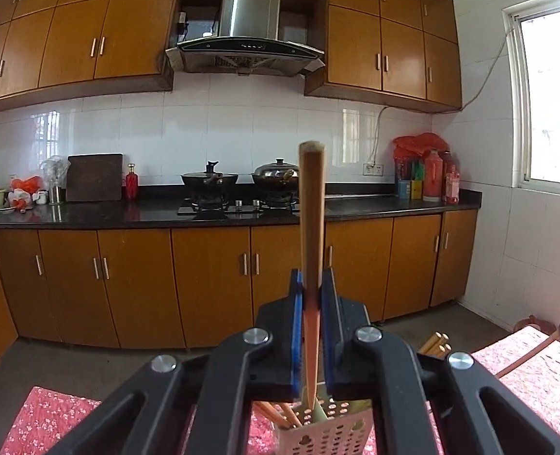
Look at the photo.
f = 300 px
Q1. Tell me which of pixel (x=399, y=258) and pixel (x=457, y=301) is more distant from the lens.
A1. Pixel (x=457, y=301)

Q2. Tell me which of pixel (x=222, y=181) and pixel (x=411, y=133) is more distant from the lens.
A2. Pixel (x=411, y=133)

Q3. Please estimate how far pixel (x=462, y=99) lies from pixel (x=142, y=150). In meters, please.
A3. 2.28 m

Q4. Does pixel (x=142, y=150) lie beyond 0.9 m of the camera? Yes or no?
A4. Yes

